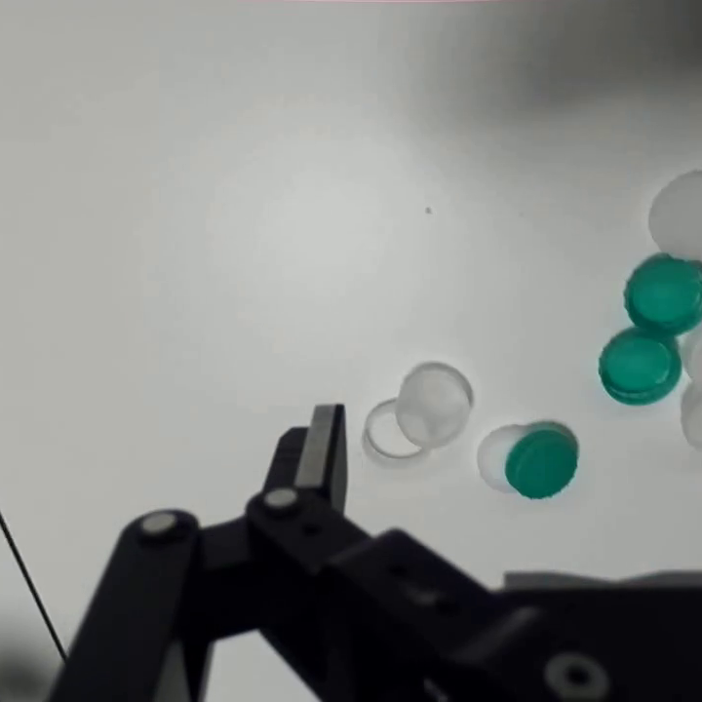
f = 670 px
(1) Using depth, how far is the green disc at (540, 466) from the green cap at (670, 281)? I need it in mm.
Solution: 119 millimetres
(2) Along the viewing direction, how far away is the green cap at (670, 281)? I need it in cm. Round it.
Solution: 33 centimetres or so.
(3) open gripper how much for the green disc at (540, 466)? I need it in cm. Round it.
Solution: It's about 4 centimetres across.
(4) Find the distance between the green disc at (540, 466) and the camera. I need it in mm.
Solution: 367 millimetres from the camera.
